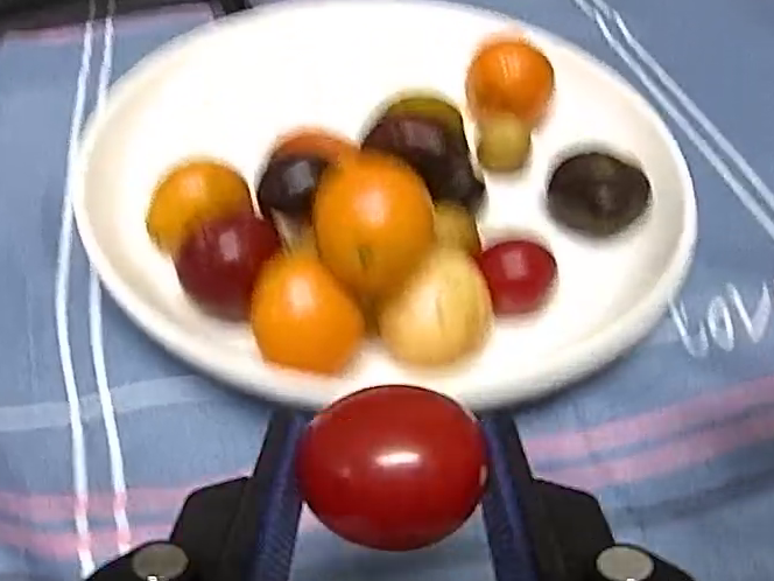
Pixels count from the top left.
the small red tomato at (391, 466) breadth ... 3.0 centimetres
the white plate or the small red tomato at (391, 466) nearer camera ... The small red tomato
